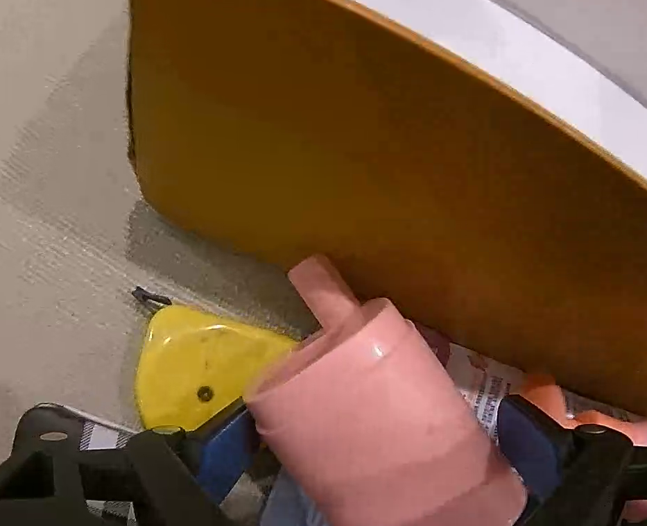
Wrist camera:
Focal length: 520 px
the pink cup at (378, 430) to the spot at pixel (112, 35) straight line (centimeters): 18.8
camera depth of the spot at pixel (16, 269) (centimeters): 16.3
farther from viewpoint the spot at pixel (227, 452) vs the spot at pixel (96, 477): spot at pixel (227, 452)
depth reading for the spot at pixel (112, 35) (centimeters): 19.7
depth difference (the spot at pixel (464, 37) farther than the pink cup at (378, 430)) (centimeters): 14.3
